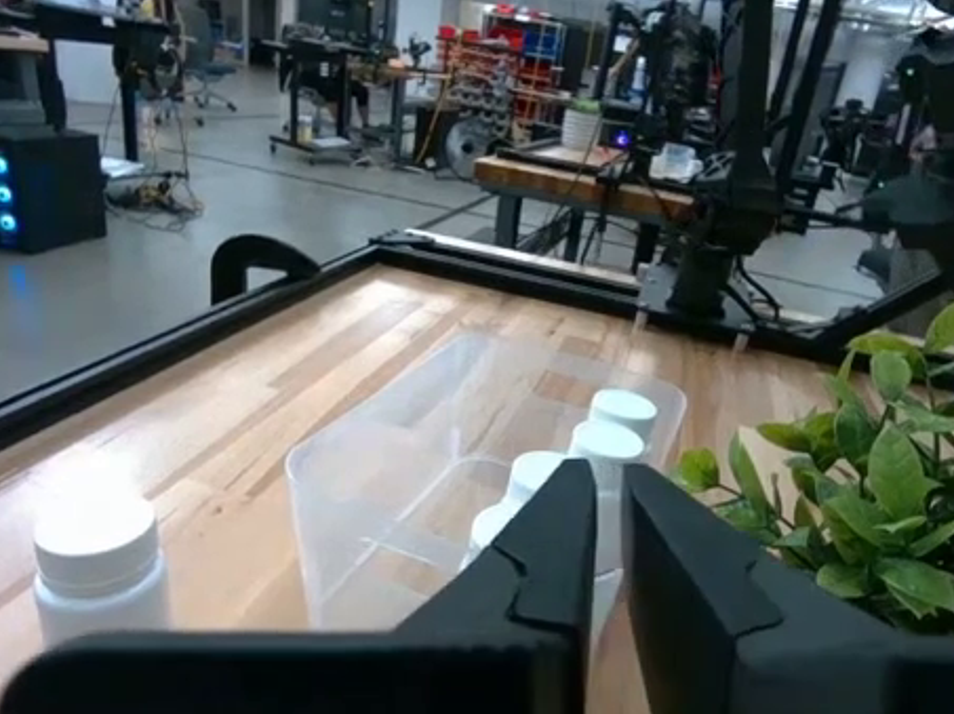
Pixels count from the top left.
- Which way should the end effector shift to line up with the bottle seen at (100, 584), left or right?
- left
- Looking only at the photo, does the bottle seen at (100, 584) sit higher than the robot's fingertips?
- no
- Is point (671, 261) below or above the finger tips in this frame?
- above
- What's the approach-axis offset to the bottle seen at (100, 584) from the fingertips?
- 9.1 centimetres
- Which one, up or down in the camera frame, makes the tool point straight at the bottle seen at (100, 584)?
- down
